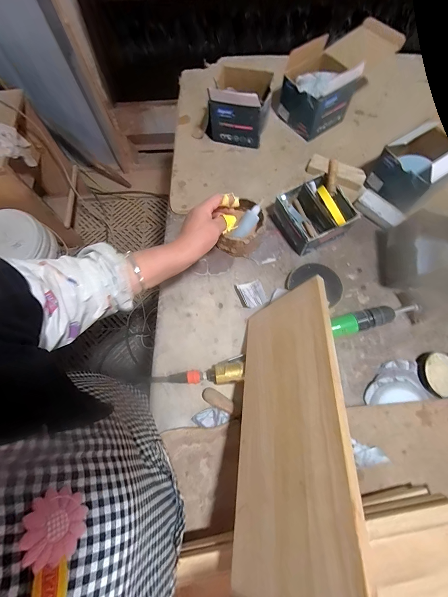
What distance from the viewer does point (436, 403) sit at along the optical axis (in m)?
0.53

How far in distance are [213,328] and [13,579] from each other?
46.8 cm

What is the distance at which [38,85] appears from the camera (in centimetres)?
145.2

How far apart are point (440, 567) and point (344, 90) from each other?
3.032ft

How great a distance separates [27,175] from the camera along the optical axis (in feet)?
4.30

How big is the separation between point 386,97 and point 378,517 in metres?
1.03

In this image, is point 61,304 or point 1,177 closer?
point 61,304

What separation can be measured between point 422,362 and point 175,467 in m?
0.52

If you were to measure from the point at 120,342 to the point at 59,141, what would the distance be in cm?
128.8

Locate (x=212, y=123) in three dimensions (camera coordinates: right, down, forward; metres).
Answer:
(-0.031, -0.462, 0.727)

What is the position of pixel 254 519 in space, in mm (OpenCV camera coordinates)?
(38, 281, 348)

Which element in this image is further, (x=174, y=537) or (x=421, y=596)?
(x=421, y=596)

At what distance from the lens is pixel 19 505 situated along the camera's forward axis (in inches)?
6.13

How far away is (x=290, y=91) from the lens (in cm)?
72.1

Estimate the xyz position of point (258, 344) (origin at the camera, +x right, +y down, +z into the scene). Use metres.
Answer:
(0.064, 0.085, 0.510)

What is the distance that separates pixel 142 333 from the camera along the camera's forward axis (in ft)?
4.70

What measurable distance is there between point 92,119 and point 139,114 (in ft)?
0.94

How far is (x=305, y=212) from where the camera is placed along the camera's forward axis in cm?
69.5

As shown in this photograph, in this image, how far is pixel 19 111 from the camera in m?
1.16

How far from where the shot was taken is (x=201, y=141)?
776mm

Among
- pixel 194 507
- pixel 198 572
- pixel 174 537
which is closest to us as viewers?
pixel 174 537

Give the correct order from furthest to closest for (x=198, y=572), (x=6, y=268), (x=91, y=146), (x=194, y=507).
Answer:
1. (x=91, y=146)
2. (x=194, y=507)
3. (x=198, y=572)
4. (x=6, y=268)

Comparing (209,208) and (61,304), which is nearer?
(61,304)
